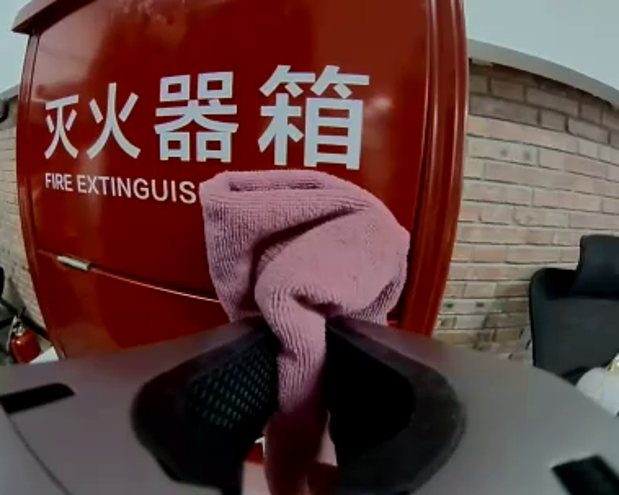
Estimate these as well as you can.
Of the point at [155, 198] and the cloth at [302, 255], which is a longer way from the camera?
The point at [155, 198].
What depth would a depth sensor at the camera report for the point at [191, 218]?
Approximately 120 millimetres.
Checking: how far is the point at [178, 90] from my camera right now?
Approximately 95 millimetres.
So is the point at [368, 169] further from the camera than 190 millimetres, would you say? Yes or no?
No.
Is the point at [500, 247] more than 300 millimetres from where the picture was taken? Yes or no?
Yes.
